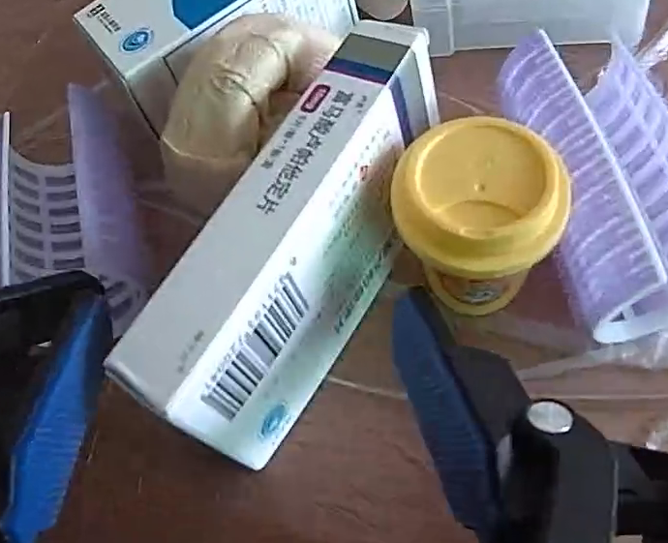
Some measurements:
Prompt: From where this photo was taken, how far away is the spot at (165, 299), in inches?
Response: 4.1

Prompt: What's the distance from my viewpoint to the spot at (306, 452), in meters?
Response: 0.136

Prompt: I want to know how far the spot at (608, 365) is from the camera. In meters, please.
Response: 0.131

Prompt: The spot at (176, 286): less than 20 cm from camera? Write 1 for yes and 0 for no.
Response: 1

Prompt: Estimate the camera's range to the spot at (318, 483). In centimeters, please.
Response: 13.2

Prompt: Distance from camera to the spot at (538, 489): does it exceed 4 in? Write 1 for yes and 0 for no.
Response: 0

